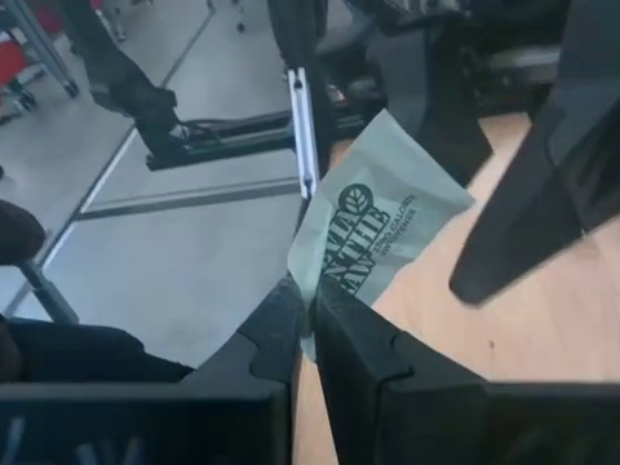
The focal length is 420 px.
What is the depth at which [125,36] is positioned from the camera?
14.389ft

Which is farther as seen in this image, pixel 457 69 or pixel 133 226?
pixel 133 226

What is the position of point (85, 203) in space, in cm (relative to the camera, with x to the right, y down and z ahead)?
(-142.1, -18.5, 252.5)

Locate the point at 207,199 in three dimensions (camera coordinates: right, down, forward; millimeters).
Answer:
(-552, -177, 2201)

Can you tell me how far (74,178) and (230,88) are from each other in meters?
1.28

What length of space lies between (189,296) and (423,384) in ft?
5.76

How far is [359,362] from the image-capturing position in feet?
0.23

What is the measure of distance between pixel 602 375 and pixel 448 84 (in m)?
0.25

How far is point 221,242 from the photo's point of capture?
1.91 metres

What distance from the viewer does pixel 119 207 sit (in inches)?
93.74

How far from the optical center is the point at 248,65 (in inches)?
125.20

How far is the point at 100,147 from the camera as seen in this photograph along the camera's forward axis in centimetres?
302.1

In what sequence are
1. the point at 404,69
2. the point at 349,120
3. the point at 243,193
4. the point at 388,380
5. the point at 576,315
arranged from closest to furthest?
the point at 388,380 → the point at 404,69 → the point at 576,315 → the point at 349,120 → the point at 243,193

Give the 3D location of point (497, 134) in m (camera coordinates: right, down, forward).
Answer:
(0.211, -0.111, 0.497)

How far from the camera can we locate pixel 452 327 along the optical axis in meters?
0.34

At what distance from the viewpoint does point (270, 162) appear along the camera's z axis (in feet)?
7.49

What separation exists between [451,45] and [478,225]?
0.08 metres

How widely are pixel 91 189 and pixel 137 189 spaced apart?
41.4cm

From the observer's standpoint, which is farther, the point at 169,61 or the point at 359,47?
the point at 169,61

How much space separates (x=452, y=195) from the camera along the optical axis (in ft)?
0.38

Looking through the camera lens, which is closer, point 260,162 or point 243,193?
point 243,193

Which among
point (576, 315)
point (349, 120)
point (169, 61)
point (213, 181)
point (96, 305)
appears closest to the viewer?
point (576, 315)

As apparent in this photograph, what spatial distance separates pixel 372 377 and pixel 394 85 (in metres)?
0.12
